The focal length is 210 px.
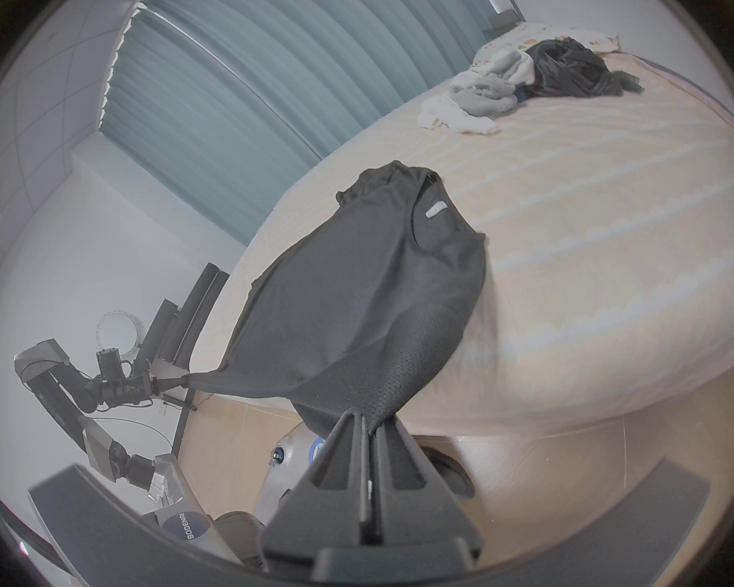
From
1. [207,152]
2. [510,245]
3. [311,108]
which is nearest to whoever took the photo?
[510,245]

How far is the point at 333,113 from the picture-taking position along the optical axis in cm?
126.7

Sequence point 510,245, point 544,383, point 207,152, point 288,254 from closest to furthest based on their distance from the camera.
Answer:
point 544,383, point 510,245, point 288,254, point 207,152

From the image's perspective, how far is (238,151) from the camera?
1505 mm

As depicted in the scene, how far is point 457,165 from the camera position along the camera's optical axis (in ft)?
1.036

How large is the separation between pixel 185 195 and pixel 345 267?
2764 mm

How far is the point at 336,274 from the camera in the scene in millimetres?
344

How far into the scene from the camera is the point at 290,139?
143.9 centimetres

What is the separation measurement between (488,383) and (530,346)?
0.145 feet

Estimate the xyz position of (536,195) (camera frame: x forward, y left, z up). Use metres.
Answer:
(0.192, -0.196, 0.113)

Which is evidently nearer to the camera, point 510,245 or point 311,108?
point 510,245

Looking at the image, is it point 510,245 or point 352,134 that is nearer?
point 510,245

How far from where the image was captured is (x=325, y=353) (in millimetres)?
258

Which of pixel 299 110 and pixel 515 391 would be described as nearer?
pixel 515 391

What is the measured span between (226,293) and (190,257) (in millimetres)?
1714

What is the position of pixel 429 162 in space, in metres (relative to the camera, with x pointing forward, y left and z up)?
(0.377, -0.127, 0.263)

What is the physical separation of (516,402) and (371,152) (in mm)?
774

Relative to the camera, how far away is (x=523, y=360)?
0.442 feet

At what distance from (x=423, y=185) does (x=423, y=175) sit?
0.057 feet

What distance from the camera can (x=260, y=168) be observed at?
1663mm

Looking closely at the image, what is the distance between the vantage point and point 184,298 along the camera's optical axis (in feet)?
6.074

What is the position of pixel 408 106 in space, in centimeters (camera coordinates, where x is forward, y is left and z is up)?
(82.3, -20.9, 91.8)

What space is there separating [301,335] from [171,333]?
2298 millimetres
